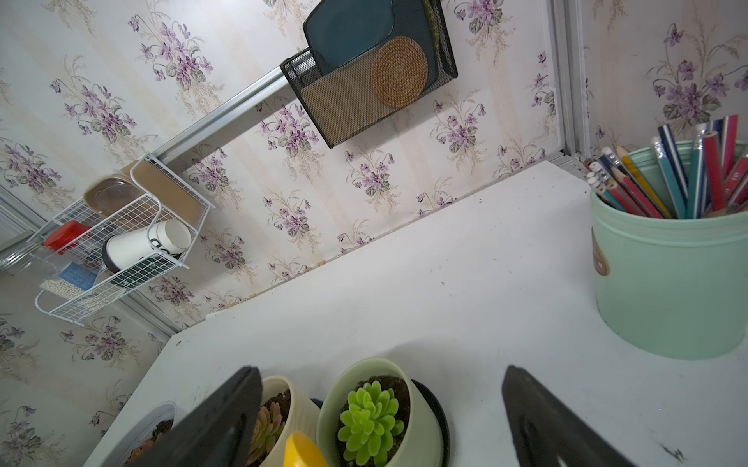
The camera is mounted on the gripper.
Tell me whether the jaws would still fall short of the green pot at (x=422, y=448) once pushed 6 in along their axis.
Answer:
No
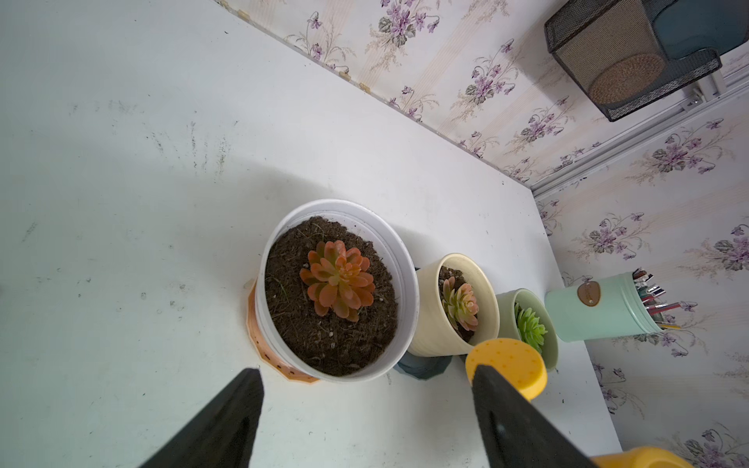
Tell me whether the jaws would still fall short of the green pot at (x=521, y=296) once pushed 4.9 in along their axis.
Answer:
Yes
